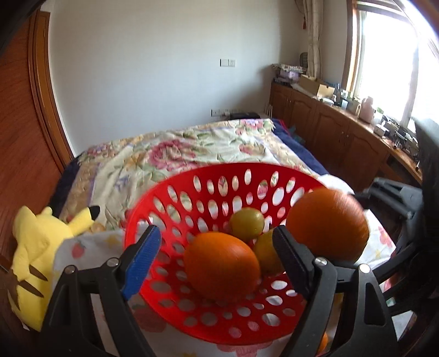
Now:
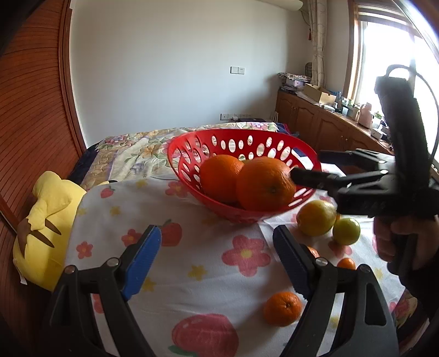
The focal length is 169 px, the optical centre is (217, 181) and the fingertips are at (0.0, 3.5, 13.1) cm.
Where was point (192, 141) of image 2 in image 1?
[166, 195]
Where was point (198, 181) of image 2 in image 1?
[180, 254]
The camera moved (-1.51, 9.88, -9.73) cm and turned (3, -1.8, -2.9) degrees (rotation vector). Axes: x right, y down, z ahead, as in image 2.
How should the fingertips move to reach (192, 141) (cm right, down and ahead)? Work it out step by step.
Match in image 1: (166, 195)
Lens distortion: small
With the camera's turn undone = (166, 195) rotated by (-3, 1.8, 2.9) degrees = (171, 201)
Disparity in y = 201 - 141 = 60 px
Pixels from centre = 201 - 181 = 20 px
Depth = (focal length * move down - pixels from centre * move ahead) / disparity = (169 * 9.88 - 20 * (-9.73)) / 60 = (1669.72 - (-194.6)) / 60 = 1864.32 / 60 = 31.1 cm
Right of the camera ~ -4.7 cm
Down from the camera ~ -7.5 cm
Offset = (right, down, depth) - fingertips = (-4.7, -7.5, 31.1) - (0.0, 3.5, 13.1) = (-4.7, -11.0, 18.0) cm
If I closed now, would that point be between the fingertips? no
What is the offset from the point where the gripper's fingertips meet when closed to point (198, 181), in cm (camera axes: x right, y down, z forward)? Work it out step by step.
Match in image 1: (180, 254)
Lens distortion: small
With the camera's turn undone = (180, 254) rotated by (-3, 1.8, 2.9) degrees = (181, 262)
Disparity in y = 262 - 181 = 81 px
Pixels from centre = 262 - 181 = 81 px
Depth = (focal length * move down - pixels from centre * move ahead) / disparity = (169 * 9.88 - 81 * (-9.73)) / 81 = (1669.72 - (-788.13)) / 81 = 2457.85 / 81 = 30.3 cm
Right of the camera = (x - centre x) * depth / focal length = (198 - 217) * 30.3 / 169 = -3.4 cm
Down from the camera = (y - centre y) * depth / focal length = (181 - 181) * 30.3 / 169 = 0.0 cm
Offset = (right, down, depth) - fingertips = (-3.4, 0.0, 30.3) - (0.0, 3.5, 13.1) = (-3.4, -3.5, 17.2) cm
If I closed now, would that point be between the fingertips? no
